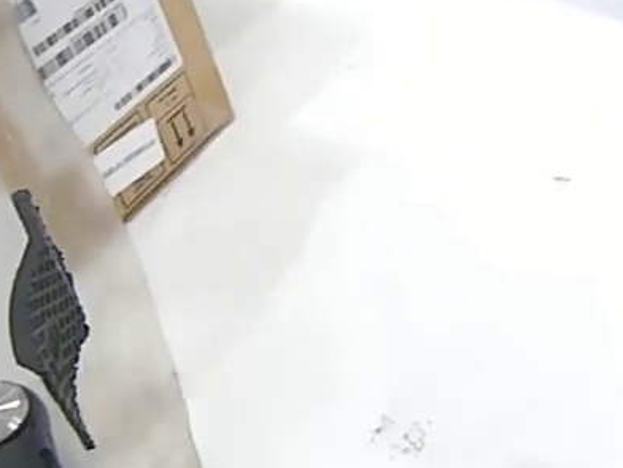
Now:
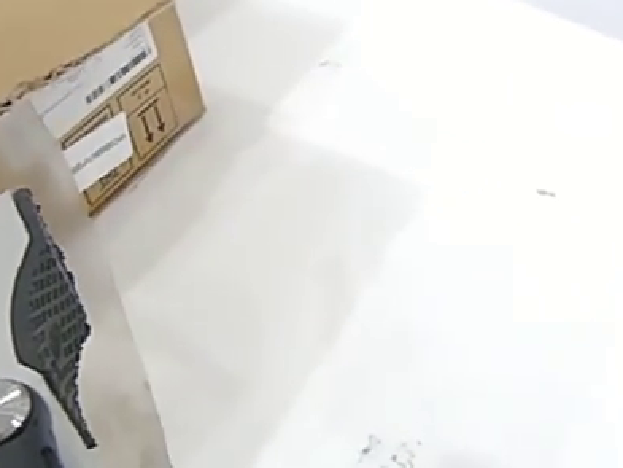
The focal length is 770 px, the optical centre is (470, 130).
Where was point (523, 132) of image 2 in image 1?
[542, 124]
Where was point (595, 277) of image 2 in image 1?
[611, 263]
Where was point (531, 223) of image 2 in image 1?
[548, 212]
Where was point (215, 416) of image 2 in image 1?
[238, 404]
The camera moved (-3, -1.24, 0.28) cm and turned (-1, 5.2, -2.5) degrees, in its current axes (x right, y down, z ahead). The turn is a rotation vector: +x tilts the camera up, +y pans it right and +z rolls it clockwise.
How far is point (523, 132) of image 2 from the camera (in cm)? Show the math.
Match in image 1: (542, 124)
Lens distortion: small
Without the rotation = (542, 124) rotated by (1, -5.2, 2.5) degrees = (472, 112)
Parallax in x = 472 - 523 = -51 px
Pixels from centre = 472 - 470 = 2 px
Depth = (focal length * move right - pixels from centre * move ahead) / parallax = (770 * (-3) - 2 * 0.28) / (-51) = (-2310 - 0.56) / (-51) = -2310.56 / (-51) = 45.3 cm
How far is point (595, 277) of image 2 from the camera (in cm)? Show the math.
Match in image 1: (611, 263)
Lens distortion: small
Without the rotation = (611, 263) rotated by (1, -5.2, 2.5) degrees = (534, 252)
Parallax in x = 534 - 595 = -61 px
Pixels from centre = 534 - 470 = 64 px
Depth = (focal length * move right - pixels from centre * move ahead) / parallax = (770 * (-3) - 64 * 0.28) / (-61) = (-2310 - 17.92) / (-61) = -2327.92 / (-61) = 38.2 cm
